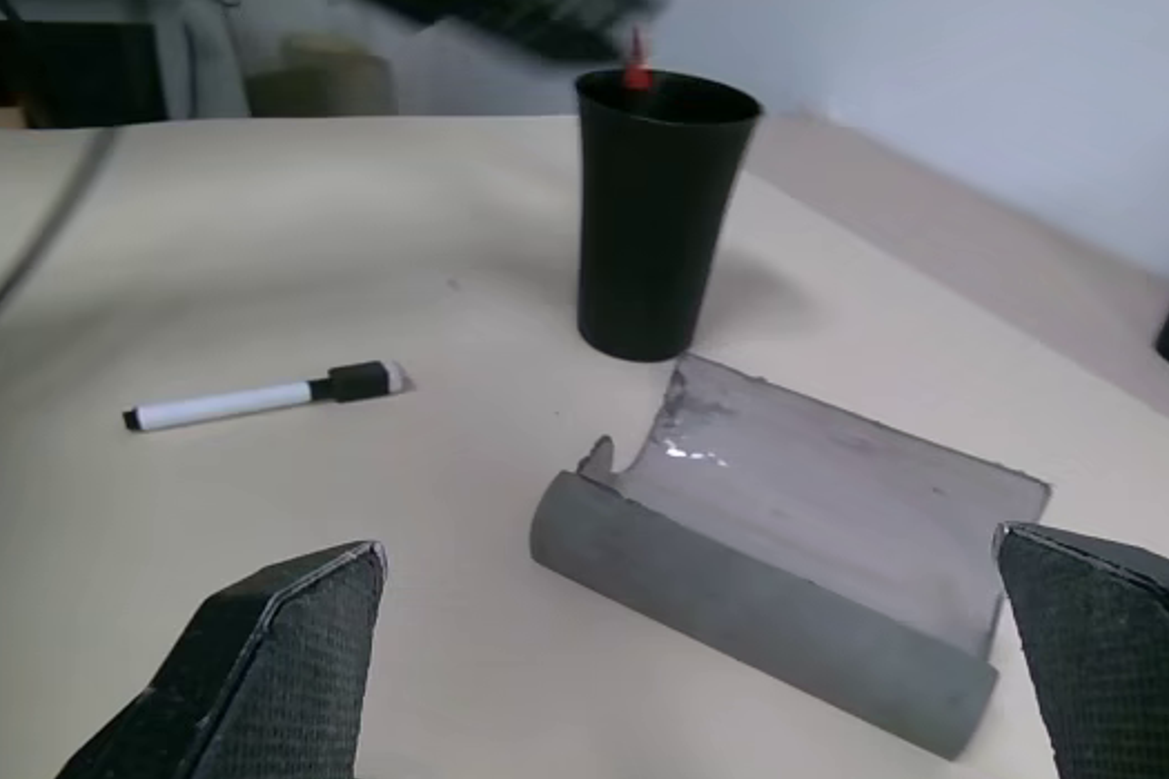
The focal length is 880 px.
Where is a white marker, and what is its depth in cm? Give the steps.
Pixel: (368, 379)
Opposite edges: (123, 418), (405, 375)
Span in the image = sqrt((405 - 123)^2 + (418 - 375)^2) = 285 px
Actual span: about 11.1 cm
Distance from the camera = focal length * actual span / span in the image = 880 * 11.1 / 285 = 34.3 cm
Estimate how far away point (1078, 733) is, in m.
0.084
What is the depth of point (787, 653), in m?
0.275
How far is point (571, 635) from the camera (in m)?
0.285
